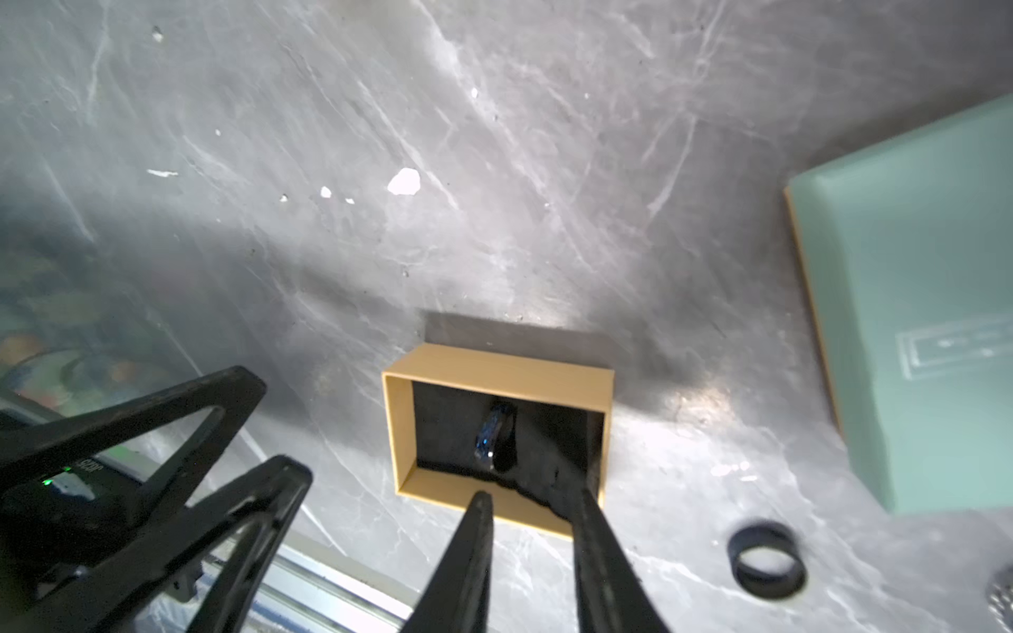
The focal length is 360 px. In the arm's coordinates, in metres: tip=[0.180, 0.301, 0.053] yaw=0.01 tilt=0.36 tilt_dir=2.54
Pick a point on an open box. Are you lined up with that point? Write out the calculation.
Open box: at (496, 367)
Going straight down, the gripper lands at: (549, 442)
Error right in the image: about -0.021 m
Error up in the image: about 0.022 m
Image right, in the arm's axes = (cos(yaw), sin(yaw)) = (cos(0.01), sin(0.01)) = (1.000, 0.010)
Image up, in the arm's axes = (-sin(yaw), cos(yaw)) = (-0.010, 1.000)
Move = error right * image right + error up * image up = -0.021 * (1.000, 0.010) + 0.022 * (-0.010, 1.000) = (-0.021, 0.022) m
Goal = tip + move = (0.180, 0.301) + (-0.021, 0.022) = (0.159, 0.323) m
Length of the move = sqrt((-0.021)^2 + 0.022^2) = 0.030 m
Lined up (within 0.02 m)? 0.030 >= 0.02, so no
